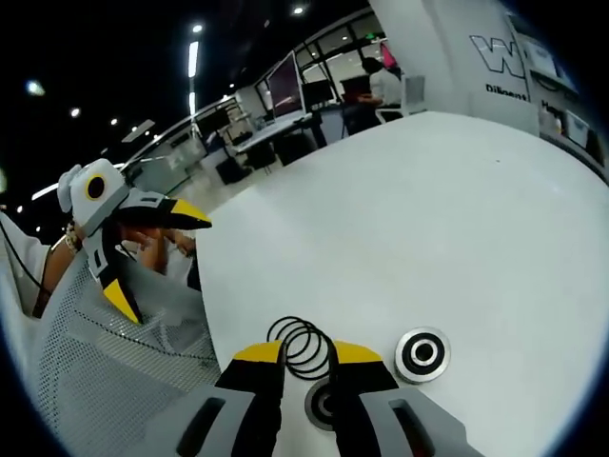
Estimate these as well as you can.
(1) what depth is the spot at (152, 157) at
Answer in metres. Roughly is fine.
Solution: Somewhere near 3.85 metres.
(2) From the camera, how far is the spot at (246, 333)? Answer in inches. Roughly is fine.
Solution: 7 inches.
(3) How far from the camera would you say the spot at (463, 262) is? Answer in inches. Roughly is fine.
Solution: It's about 6 inches away.
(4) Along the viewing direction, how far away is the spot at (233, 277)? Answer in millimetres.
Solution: That's 262 millimetres.
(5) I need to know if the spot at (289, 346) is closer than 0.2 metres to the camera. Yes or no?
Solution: Yes.
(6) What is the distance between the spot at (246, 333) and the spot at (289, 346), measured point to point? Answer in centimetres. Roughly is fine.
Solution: Around 5 centimetres, point to point.
